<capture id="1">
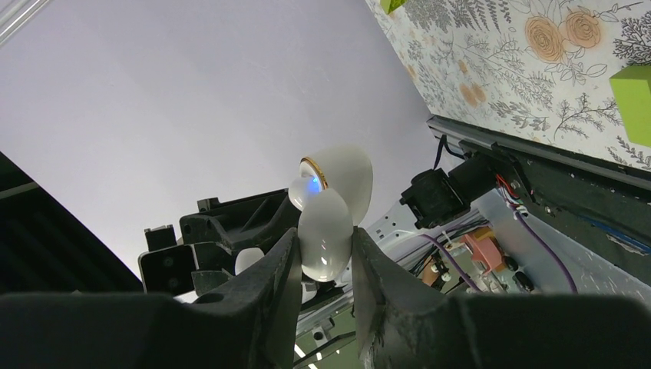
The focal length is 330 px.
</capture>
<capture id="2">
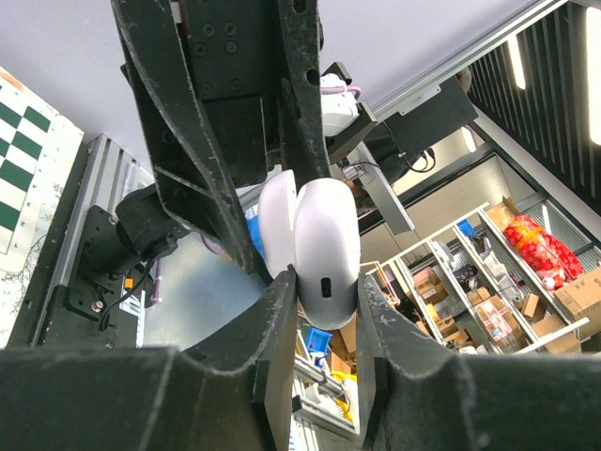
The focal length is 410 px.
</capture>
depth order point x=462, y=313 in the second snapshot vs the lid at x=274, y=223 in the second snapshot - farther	Point x=462, y=313 in the second snapshot
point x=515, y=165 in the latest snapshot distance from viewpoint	446.7 centimetres
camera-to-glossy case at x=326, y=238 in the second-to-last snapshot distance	12.4 centimetres
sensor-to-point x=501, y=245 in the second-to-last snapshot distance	89.2 centimetres
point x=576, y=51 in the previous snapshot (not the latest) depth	23.3 centimetres
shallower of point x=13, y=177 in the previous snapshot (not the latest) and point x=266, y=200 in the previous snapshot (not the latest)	Point x=266, y=200 in the previous snapshot (not the latest)
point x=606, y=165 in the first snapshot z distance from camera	28.0 centimetres
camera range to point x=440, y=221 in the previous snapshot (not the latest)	52.5 centimetres
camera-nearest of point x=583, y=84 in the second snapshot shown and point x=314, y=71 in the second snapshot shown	Point x=314, y=71 in the second snapshot shown
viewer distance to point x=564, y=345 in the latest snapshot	318.8 centimetres
